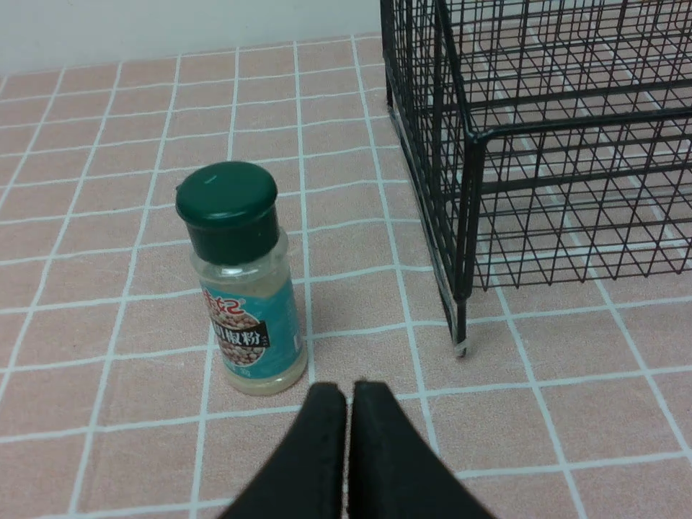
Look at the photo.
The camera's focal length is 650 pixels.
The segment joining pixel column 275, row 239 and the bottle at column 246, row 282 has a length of 2 cm.
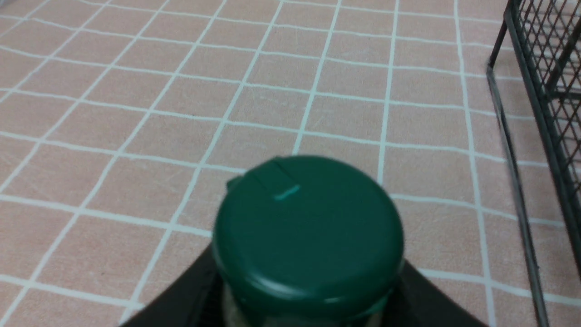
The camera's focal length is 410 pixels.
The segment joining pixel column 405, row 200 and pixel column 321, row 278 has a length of 15 cm.
